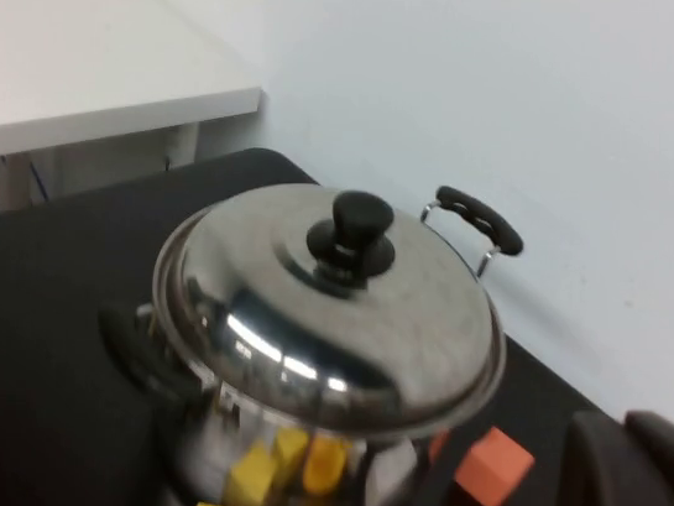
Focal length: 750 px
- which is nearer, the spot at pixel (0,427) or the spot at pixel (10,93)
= spot at pixel (0,427)
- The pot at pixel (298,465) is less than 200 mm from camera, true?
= nope
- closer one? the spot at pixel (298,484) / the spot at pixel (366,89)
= spot at pixel (298,484)
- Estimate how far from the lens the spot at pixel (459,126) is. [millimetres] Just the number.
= 714
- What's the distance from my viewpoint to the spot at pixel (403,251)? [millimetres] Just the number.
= 478
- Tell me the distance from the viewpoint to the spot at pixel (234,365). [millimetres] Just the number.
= 402
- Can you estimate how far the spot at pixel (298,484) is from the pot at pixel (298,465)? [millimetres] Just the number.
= 19
